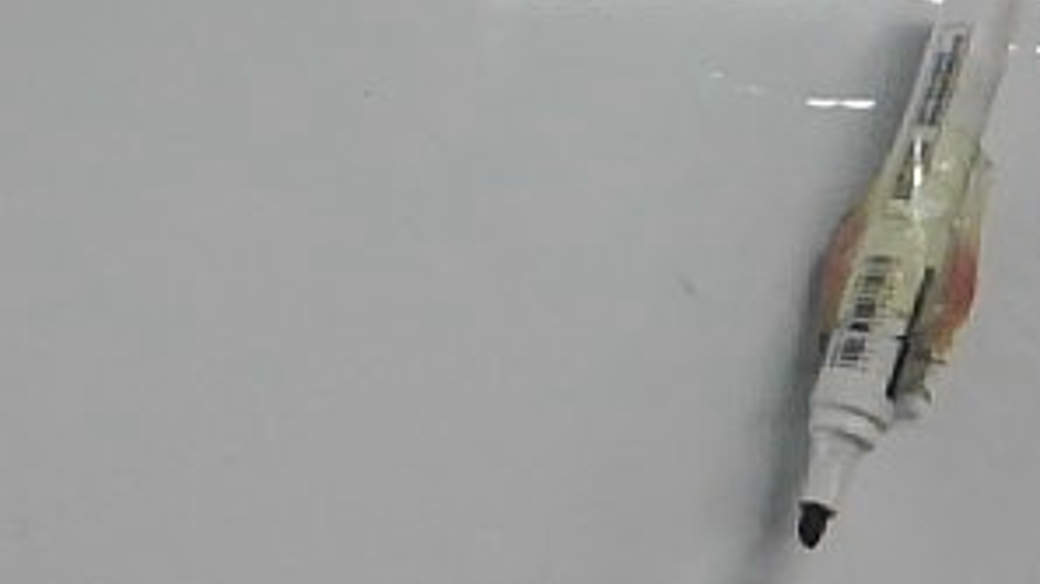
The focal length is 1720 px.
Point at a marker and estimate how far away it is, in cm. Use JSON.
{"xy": [905, 246], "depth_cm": 33.0}
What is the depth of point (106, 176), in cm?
34.9
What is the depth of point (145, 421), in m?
0.335
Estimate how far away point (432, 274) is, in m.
0.347
